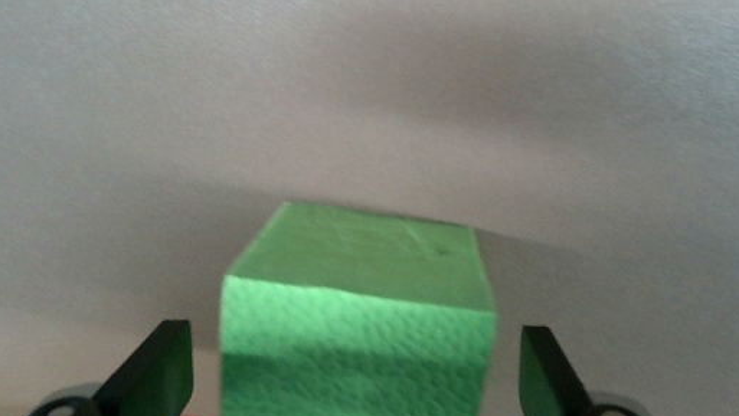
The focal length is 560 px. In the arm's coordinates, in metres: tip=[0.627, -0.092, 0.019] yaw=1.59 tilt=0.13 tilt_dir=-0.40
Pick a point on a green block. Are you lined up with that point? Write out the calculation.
Green block: pixel (353, 353)
Spot straight below the gripper: (356, 353)
Offset right in the image ≈ 0.004 m
Offset up in the image ≈ 0.022 m
Image right, in the arm's axes = (cos(yaw), sin(yaw)) = (cos(1.59), sin(1.59)) = (-0.019, 1.000)
Image up, in the arm's axes = (-sin(yaw), cos(yaw)) = (-1.000, -0.019)
Move = offset right × image right + offset up × image up = 0.004 × (-0.019, 1.000) + 0.022 × (-1.000, -0.019) = (-0.022, 0.004) m
New position = tip + move = (0.627, -0.092) + (-0.022, 0.004) = (0.605, -0.088) m
Distance to move = √((-0.022)² + 0.004²) = 0.022 m
Lined up (within 0.02 m)? 0.022 ≥ 0.02, so no
